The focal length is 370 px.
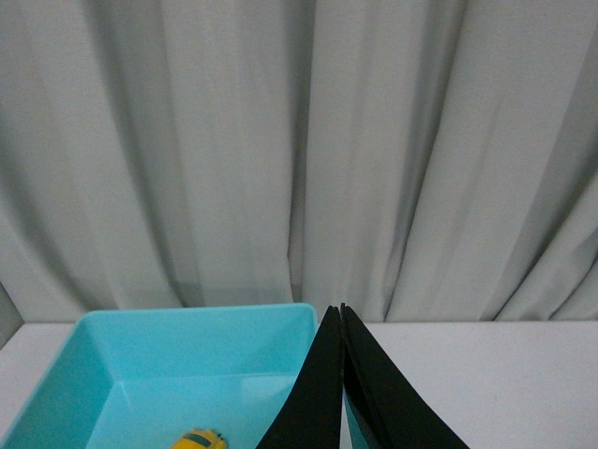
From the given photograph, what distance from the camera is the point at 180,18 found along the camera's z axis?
0.288 metres

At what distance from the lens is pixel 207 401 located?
16.09 inches

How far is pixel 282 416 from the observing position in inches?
2.46

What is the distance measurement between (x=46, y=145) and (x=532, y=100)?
1.474 ft

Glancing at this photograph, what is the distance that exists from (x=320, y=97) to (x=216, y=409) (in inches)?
13.21

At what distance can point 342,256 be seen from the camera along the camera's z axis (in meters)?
0.436

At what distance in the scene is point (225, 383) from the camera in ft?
1.400

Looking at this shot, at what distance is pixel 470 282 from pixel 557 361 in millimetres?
147

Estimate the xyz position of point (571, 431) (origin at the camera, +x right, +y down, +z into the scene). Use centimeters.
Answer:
(28.7, 21.2, 39.0)

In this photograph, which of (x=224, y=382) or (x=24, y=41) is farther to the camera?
(x=224, y=382)

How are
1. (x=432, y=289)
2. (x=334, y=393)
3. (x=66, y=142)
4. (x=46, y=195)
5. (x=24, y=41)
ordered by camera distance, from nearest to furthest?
1. (x=334, y=393)
2. (x=24, y=41)
3. (x=66, y=142)
4. (x=46, y=195)
5. (x=432, y=289)

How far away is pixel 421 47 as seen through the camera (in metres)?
0.313

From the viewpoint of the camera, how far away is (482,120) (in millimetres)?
328

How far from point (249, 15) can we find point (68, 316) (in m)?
0.442

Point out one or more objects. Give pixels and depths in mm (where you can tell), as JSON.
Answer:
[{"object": "yellow beetle toy", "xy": [198, 440]}, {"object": "turquoise bin", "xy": [141, 375], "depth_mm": 430}]

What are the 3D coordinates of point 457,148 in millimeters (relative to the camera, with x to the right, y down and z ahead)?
(148, -76, 345)

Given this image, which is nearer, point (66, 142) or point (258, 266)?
point (66, 142)

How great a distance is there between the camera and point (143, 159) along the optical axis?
372mm
